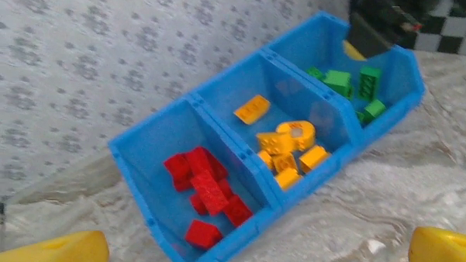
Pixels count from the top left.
Q: Are my fingertips within 6 inches of the tray seen at column 154, row 218?
A: no
